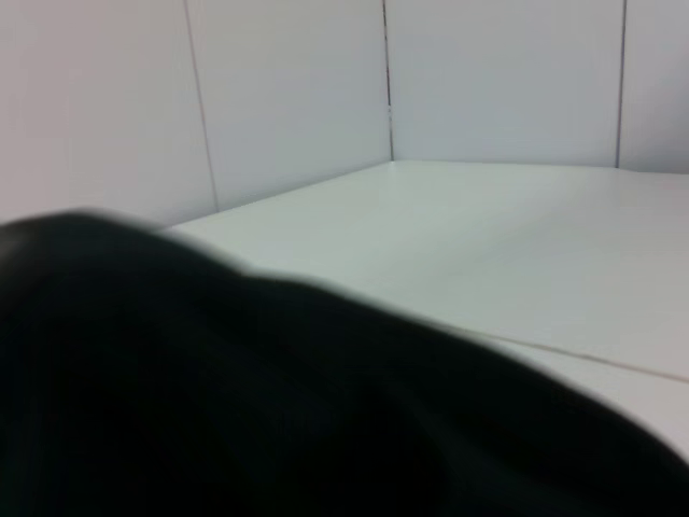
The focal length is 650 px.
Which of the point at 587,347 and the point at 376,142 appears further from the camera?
the point at 376,142

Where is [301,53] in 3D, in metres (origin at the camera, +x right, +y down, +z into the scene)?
(-0.075, -0.317, 1.007)

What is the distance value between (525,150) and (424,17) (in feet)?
0.91

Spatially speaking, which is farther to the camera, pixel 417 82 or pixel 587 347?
pixel 417 82

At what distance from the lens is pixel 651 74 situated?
89.0 centimetres

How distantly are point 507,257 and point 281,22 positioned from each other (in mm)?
549

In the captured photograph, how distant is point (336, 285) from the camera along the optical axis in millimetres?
589

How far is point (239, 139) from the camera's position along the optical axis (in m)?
0.95

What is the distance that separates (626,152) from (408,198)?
1.054ft

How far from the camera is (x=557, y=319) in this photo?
478mm

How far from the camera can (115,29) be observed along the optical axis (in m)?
0.78

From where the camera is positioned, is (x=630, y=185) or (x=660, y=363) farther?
(x=630, y=185)

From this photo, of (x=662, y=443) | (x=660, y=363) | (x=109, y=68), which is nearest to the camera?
(x=662, y=443)

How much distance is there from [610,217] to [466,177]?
0.32 meters

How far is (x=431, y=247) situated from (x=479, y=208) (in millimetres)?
174

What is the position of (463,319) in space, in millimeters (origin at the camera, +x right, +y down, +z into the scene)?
(85, 45, 491)

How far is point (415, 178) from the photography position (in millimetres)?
1048

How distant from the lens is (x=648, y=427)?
33.8cm

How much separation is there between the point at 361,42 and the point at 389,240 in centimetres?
51.0

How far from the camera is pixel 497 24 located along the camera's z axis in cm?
100.7

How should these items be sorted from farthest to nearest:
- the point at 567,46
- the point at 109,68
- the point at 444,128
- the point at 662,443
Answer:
1. the point at 444,128
2. the point at 567,46
3. the point at 109,68
4. the point at 662,443

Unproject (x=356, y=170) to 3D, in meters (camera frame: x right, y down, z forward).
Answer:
(0.010, -0.157, 1.152)

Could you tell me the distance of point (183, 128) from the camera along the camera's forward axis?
2.880 feet
